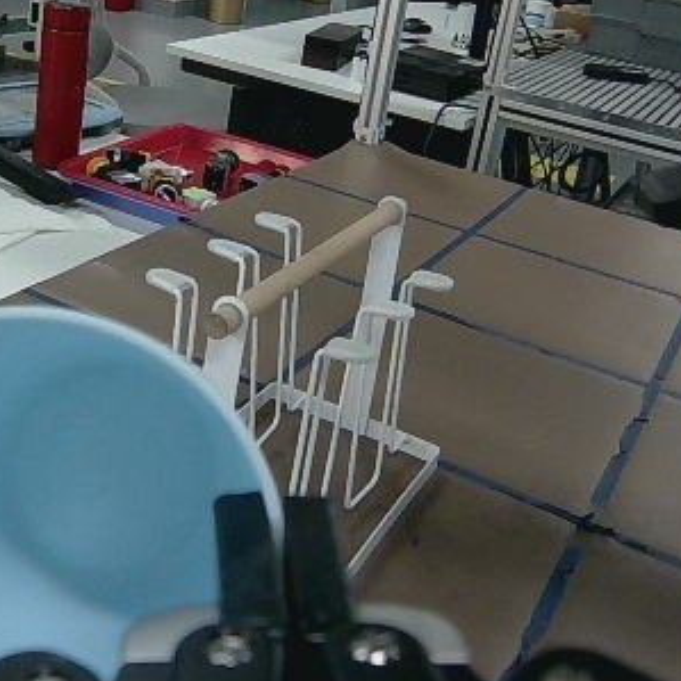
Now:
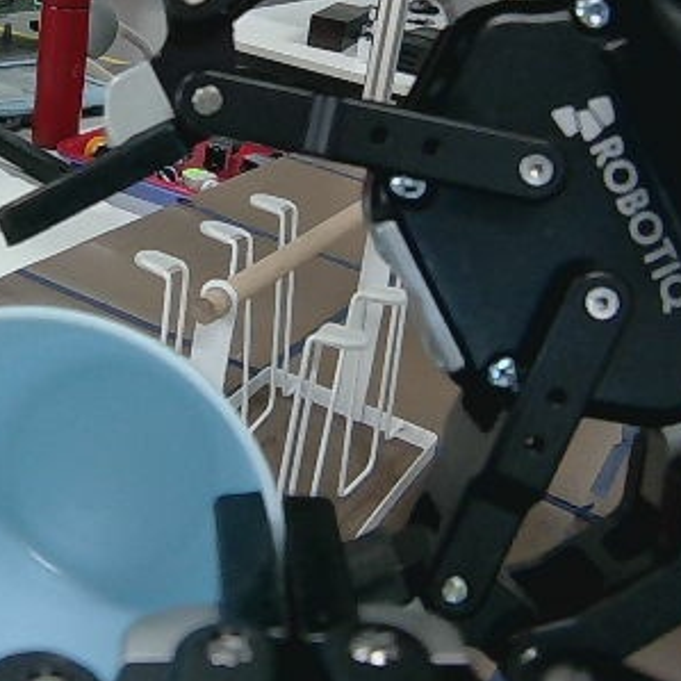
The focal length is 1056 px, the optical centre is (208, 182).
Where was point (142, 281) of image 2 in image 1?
[152, 298]
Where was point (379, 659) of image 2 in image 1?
on the gripper
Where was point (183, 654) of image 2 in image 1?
on the gripper
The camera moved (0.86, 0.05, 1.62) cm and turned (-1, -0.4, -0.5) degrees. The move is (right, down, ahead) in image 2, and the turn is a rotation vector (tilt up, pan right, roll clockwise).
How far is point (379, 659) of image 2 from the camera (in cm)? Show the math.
In image 1: it moves with the camera, so can't triangulate
Estimated depth ~ 11.1 cm
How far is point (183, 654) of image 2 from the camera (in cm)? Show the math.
In image 1: it moves with the camera, so can't triangulate
Estimated depth ~ 11.3 cm
